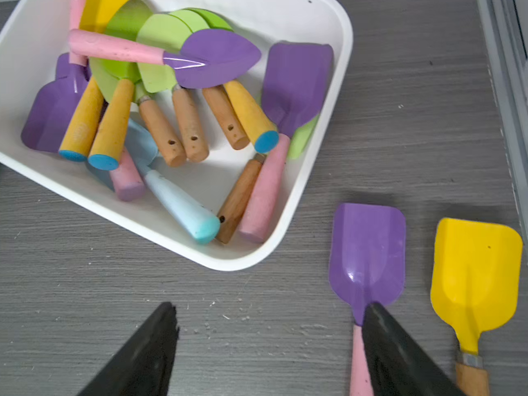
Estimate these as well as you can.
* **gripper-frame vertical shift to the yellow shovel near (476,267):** down by 9.4 centimeters
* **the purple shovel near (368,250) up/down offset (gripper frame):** down by 8.9 centimeters
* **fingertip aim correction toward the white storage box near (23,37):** left by 28.3 centimeters, then up by 6.3 centimeters
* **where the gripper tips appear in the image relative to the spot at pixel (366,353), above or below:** above
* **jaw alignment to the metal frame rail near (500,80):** right by 24.3 centimeters, then up by 2.4 centimeters
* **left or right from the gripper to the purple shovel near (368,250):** right
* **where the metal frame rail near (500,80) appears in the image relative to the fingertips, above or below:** above
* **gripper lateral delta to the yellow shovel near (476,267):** right by 17.0 centimeters
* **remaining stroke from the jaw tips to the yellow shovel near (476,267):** 10.8 centimeters
